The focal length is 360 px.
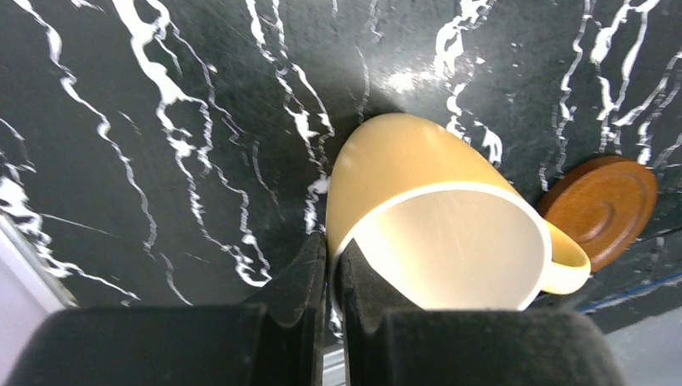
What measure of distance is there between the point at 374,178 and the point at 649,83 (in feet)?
0.81

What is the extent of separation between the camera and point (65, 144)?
0.577ft

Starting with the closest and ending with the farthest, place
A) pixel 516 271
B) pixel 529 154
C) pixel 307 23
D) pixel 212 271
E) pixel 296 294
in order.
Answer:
1. pixel 296 294
2. pixel 516 271
3. pixel 307 23
4. pixel 212 271
5. pixel 529 154

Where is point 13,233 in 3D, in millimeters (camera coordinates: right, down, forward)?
(-174, 22, 189)

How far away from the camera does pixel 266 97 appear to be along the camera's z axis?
190 millimetres

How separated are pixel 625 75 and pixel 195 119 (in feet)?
0.90

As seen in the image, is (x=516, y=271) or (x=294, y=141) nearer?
(x=516, y=271)

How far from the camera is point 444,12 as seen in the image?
7.60 inches

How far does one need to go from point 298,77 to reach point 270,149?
0.04 metres

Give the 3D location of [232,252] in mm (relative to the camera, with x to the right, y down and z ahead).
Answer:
(-69, 38, 228)

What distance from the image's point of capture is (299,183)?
21.8cm

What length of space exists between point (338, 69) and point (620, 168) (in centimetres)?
22.2

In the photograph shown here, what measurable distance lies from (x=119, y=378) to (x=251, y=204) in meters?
0.19

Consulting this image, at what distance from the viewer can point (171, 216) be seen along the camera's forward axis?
20.7 centimetres

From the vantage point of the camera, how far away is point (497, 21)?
20.2 centimetres

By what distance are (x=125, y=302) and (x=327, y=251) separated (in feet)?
0.57

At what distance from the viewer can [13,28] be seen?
0.15 metres

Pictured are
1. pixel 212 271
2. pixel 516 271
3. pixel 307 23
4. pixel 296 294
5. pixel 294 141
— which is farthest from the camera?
pixel 212 271

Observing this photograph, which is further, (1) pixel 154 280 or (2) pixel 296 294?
(1) pixel 154 280

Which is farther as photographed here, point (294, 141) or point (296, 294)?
point (294, 141)

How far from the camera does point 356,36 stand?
7.38 inches

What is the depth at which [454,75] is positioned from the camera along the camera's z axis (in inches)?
8.29

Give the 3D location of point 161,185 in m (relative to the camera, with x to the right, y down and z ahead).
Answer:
(-0.098, -0.004, 0.197)
